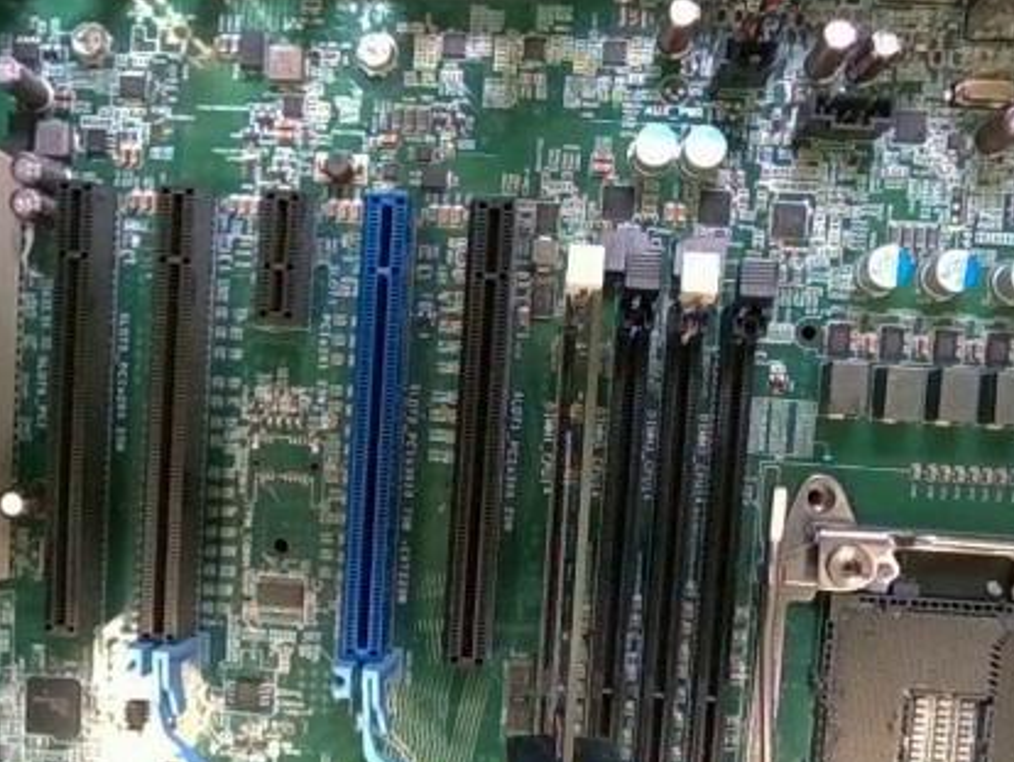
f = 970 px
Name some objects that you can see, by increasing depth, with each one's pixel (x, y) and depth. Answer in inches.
- cylindrical capacitor: [875, 55]; 6.9 in
- cylindrical capacitor: [831, 47]; 6.9 in
- cylindrical capacitor: [885, 268]; 7.1 in
- cylindrical capacitor: [704, 148]; 7.1 in
- cylindrical capacitor: [655, 148]; 7.2 in
- black expansion slot: [285, 265]; 7.2 in
- black expansion slot: [180, 327]; 7.3 in
- black expansion slot: [84, 273]; 7.3 in
- black expansion slot: [486, 339]; 7.3 in

